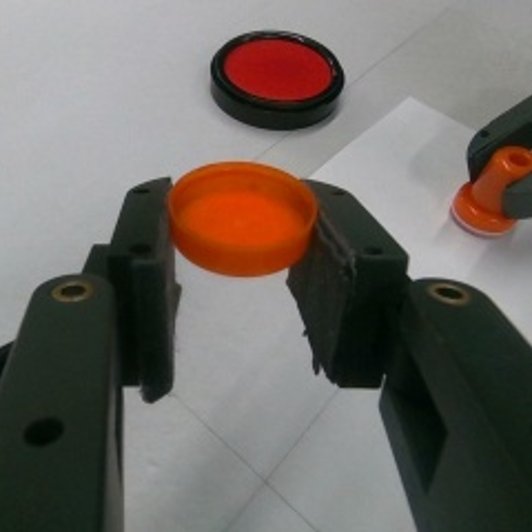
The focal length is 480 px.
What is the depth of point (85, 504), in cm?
4.6
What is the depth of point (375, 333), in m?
0.09
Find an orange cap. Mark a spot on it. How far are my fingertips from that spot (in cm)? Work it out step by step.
Where the fingertips would meet: at (223, 245), depth ~ 10.8 cm
Orange cap: at (477, 202), depth ~ 19.8 cm
Ahead = object depth - fingertip depth = 19.8 - 10.8 = 9.0 cm
Right of the fingertips ~ 10.9 cm
Down from the fingertips ~ -2.2 cm
Total distance = sqrt(ahead**2 + right**2 + down**2) = sqrt(9.0**2 + 10.9**2 + (-2.2)**2) = 14.3 cm
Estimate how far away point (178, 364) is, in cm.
16.8
